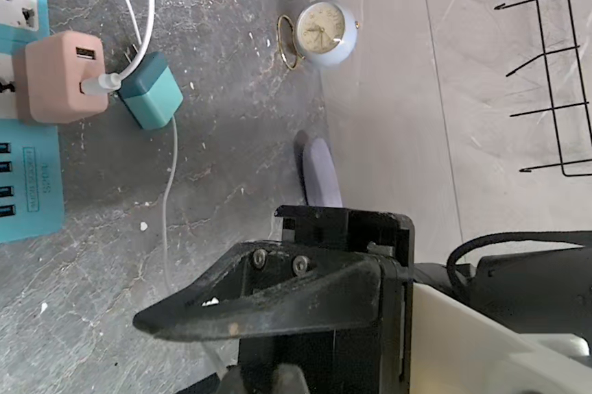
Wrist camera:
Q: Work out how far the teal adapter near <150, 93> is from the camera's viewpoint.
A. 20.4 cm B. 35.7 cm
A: B
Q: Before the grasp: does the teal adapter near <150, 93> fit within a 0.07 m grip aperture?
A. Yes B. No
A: A
